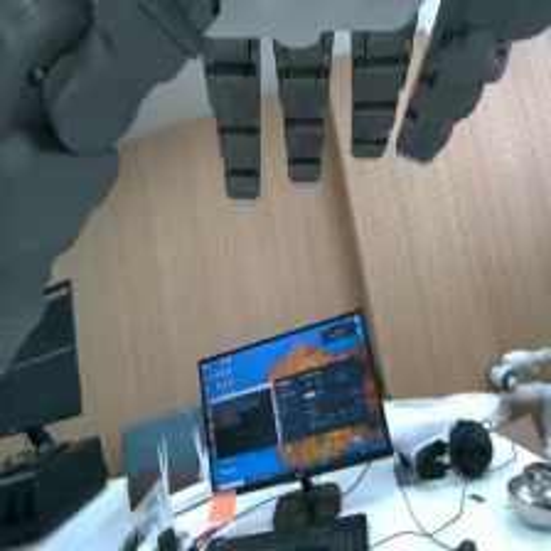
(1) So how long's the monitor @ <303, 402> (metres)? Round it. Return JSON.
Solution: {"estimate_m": 0.53}
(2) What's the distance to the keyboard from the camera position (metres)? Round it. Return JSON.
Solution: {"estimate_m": 0.82}
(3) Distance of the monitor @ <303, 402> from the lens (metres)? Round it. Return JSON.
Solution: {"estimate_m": 1.02}
